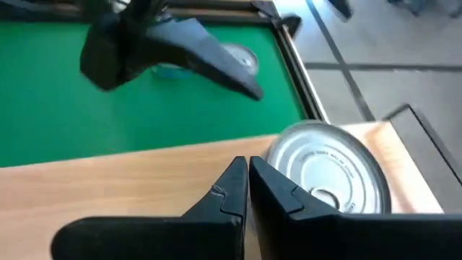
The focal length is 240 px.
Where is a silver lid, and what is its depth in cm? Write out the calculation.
Pixel: (328, 173)
Edges: (284, 130), (390, 207)
Span in pixels = √((390 - 284)² + (207 - 130)²) = 131 px
Physical span ≈ 8.3 cm
Depth = focal length · physical span / span in pixels = 240 · 8.3 / 131 = 15.2 cm
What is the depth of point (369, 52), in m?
2.032
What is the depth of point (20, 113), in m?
0.336
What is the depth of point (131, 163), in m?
0.191
